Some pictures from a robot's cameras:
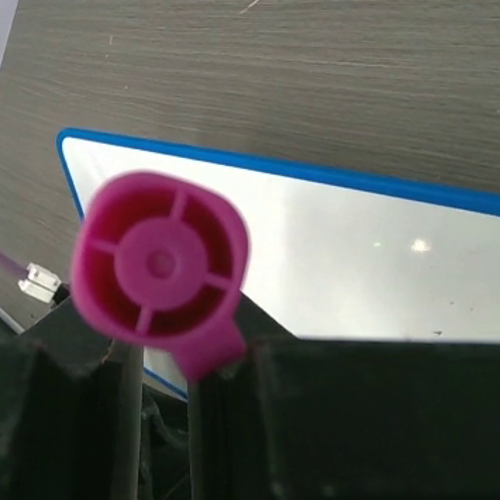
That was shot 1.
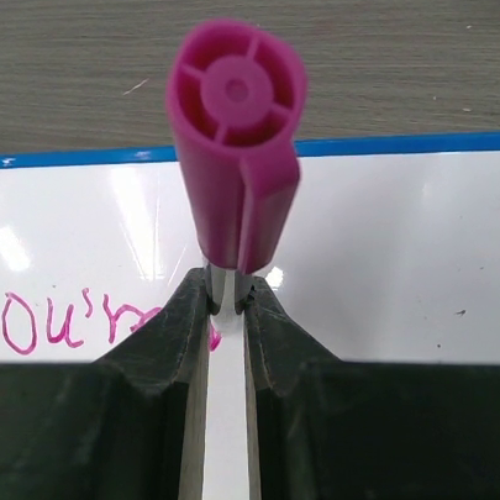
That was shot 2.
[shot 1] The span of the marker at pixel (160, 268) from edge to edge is two centimetres.
